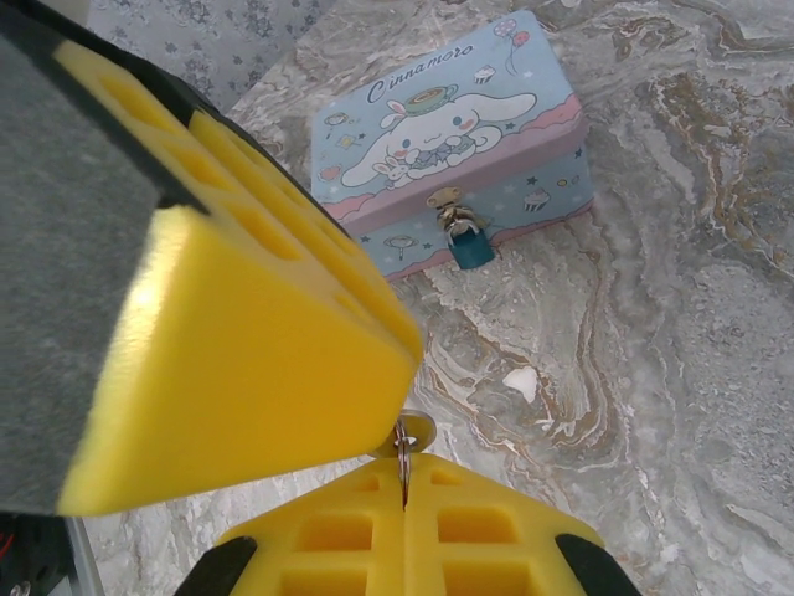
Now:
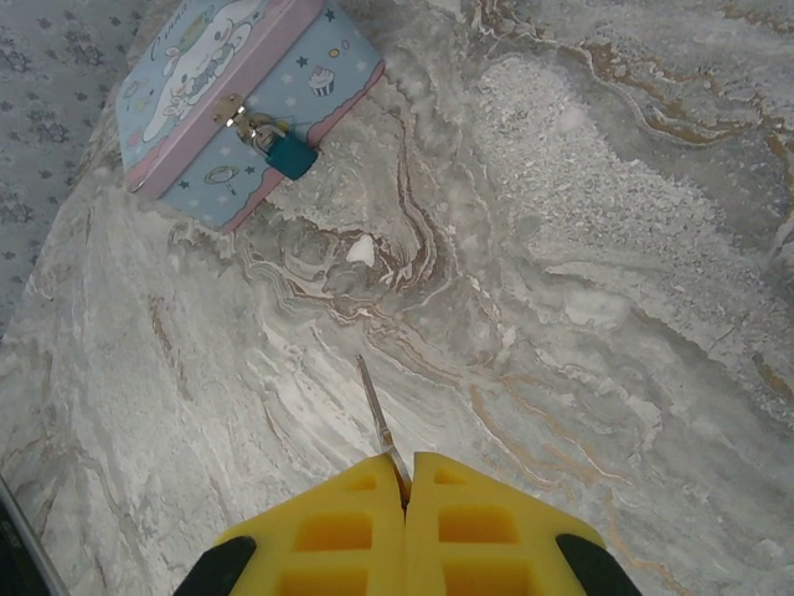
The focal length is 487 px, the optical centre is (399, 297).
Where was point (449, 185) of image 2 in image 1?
[638, 364]
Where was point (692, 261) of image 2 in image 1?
out of view
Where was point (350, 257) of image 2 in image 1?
[507, 381]
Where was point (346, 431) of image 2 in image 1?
hidden
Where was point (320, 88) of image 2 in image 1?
[531, 205]
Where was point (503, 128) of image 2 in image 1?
[712, 335]
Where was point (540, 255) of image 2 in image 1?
[724, 486]
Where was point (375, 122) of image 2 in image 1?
[568, 255]
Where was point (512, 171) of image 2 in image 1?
[713, 385]
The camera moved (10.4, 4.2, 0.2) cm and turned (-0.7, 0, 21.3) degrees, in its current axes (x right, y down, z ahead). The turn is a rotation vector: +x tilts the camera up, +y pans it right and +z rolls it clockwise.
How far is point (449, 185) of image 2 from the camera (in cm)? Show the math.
Same point in image 1: (638, 364)
Lens distortion: small
Without the rotation = (638, 364) rotated by (0.7, 0, -21.3) degrees = (645, 267)
Shift in x = 645 - 449 = 196 px
Pixels from centre = 645 - 399 = 246 px
Depth = (focal length * move right - pixels from centre * move ahead) / shift = (487 * 10.4 - 246 * 0.2) / 196 = (5064.8 - 49.2) / 196 = 5015.6 / 196 = 25.6 cm
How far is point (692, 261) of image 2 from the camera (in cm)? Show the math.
Same point in image 1: out of view, so can't triangulate
Estimated depth ≈ 17.7 cm
